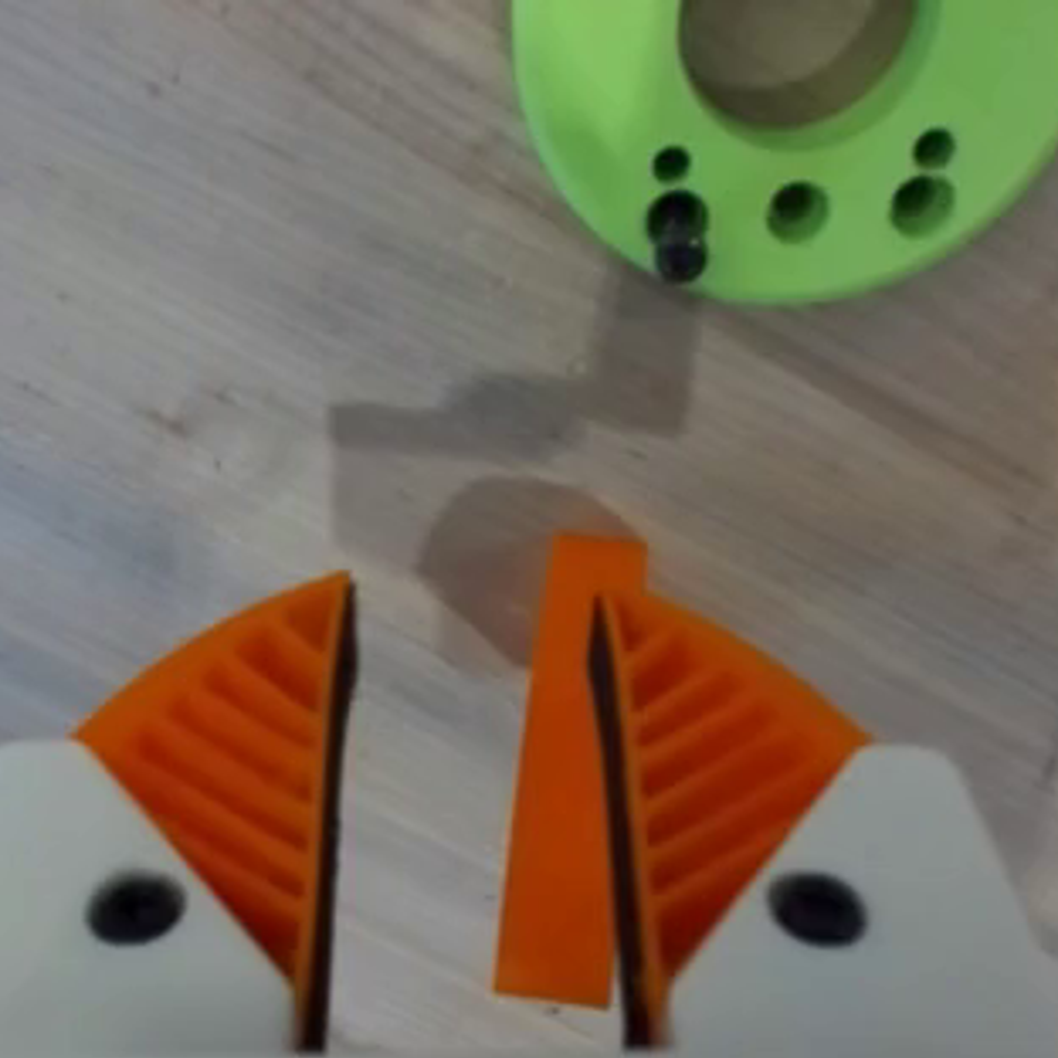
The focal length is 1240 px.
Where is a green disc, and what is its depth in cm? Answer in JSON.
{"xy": [764, 215], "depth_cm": 20.6}
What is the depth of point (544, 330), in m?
0.240
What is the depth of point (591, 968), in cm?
20.5
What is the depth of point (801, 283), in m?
0.210
